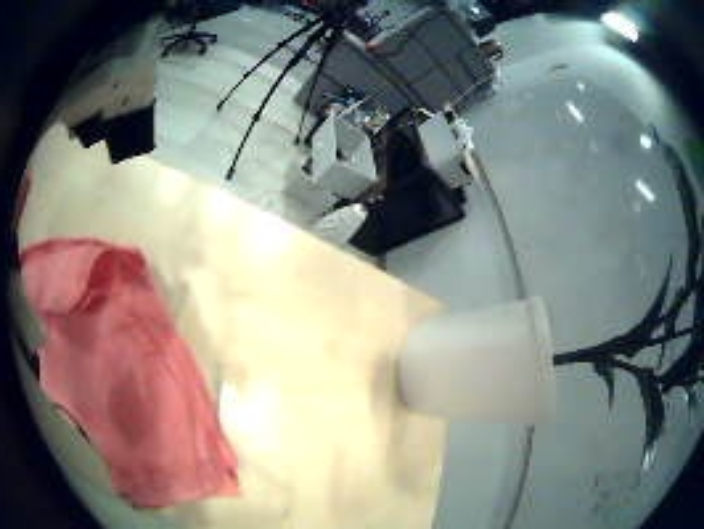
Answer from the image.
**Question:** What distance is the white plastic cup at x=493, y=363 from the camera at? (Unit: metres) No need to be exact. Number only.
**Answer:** 0.19

